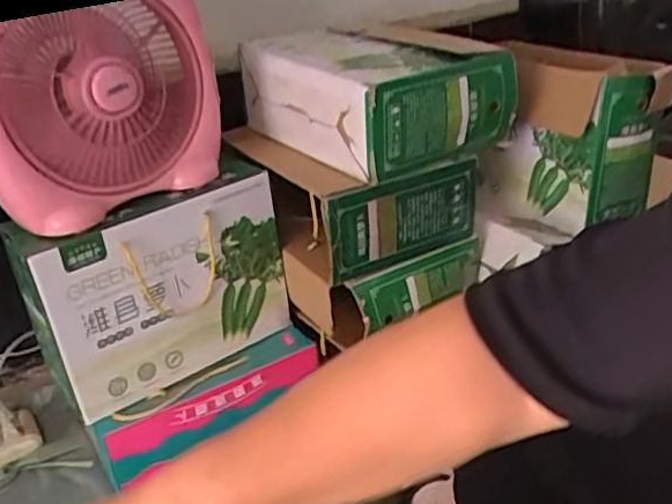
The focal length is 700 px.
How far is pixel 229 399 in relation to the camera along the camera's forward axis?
3.384ft

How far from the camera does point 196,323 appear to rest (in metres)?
1.030

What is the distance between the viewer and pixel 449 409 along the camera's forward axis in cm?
33.4

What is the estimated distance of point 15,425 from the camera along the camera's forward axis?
3.794 ft

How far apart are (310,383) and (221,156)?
732mm

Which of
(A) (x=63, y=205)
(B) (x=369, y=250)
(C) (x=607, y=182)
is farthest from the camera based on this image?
(C) (x=607, y=182)

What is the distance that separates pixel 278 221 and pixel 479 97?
348mm

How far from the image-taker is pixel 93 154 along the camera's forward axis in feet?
2.933

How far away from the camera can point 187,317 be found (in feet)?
3.345

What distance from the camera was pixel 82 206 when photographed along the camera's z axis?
913 mm

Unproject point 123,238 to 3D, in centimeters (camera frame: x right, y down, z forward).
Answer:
(-28.0, -1.7, 93.0)

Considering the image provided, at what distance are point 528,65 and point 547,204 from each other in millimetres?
244

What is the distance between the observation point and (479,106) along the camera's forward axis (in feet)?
3.323

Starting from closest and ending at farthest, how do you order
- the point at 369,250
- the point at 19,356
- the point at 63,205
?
the point at 63,205, the point at 369,250, the point at 19,356

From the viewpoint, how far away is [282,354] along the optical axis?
1063 millimetres

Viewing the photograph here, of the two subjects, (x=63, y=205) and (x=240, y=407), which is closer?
(x=63, y=205)

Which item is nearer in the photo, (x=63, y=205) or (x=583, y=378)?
(x=583, y=378)

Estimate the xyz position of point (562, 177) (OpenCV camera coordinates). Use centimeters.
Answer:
(36.5, -12.0, 113.2)

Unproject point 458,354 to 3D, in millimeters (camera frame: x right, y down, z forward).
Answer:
(59, 49, 339)

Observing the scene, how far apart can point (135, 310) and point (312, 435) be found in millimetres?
695

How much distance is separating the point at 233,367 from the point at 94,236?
28.9 cm

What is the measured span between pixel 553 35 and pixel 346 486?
1.118 meters

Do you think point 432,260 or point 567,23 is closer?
point 432,260
